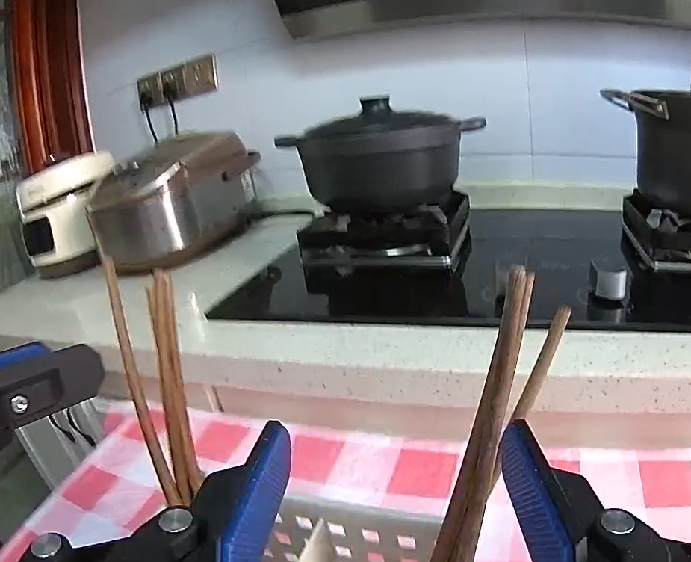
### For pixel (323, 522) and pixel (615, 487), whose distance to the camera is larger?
Pixel (615, 487).

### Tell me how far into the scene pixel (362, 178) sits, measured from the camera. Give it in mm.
It's roughly 584 millimeters from the lens.

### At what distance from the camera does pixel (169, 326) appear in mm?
Depth: 218 millimeters.

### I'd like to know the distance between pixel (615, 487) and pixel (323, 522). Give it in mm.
It's about 277 millimeters.

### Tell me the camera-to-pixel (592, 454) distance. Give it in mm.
Looks like 357 millimeters.

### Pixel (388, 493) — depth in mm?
I'd say 369 millimeters.

